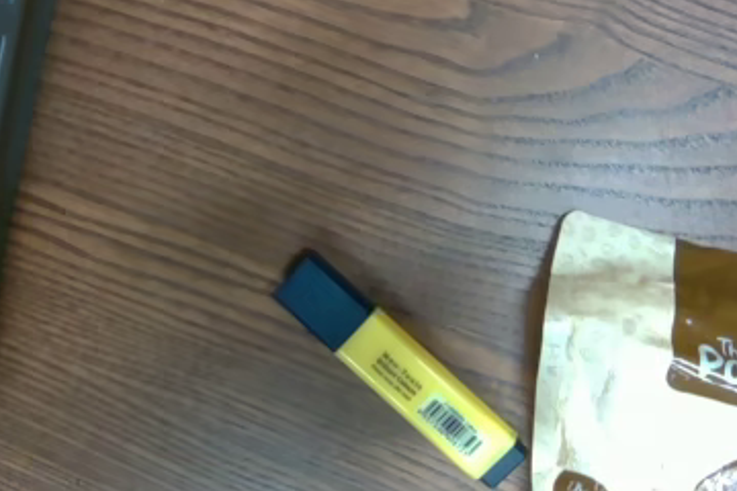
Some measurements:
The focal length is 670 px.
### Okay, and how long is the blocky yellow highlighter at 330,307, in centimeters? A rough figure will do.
It's about 11 cm long.

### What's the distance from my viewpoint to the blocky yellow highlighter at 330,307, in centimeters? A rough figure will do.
Somewhere near 25 cm.

